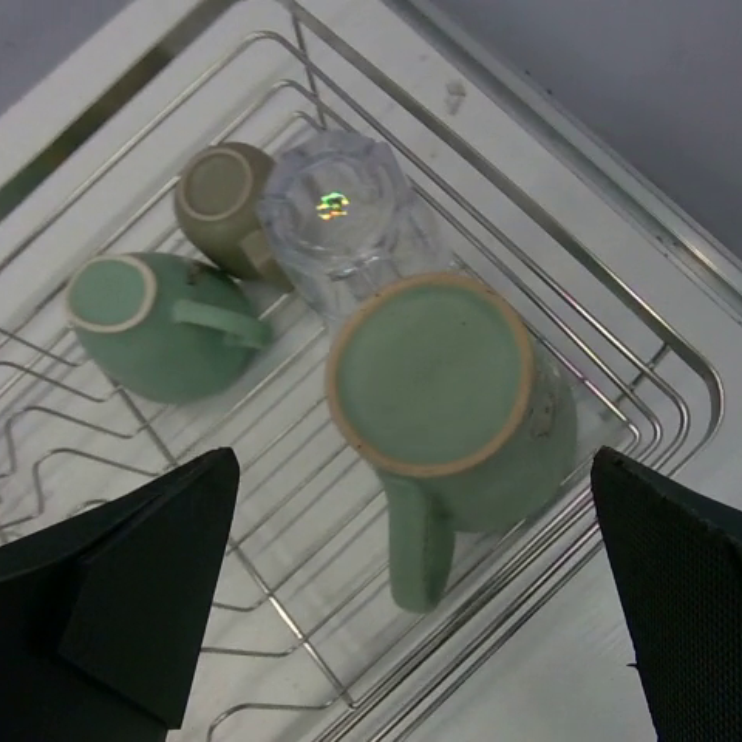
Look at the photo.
Along the horizontal axis, is the cup right of the end effector?

no

Toward the cup, does the teal mug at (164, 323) need to move up or down in the image?

up

Does steering the gripper right carry it away from the teal mug?

yes

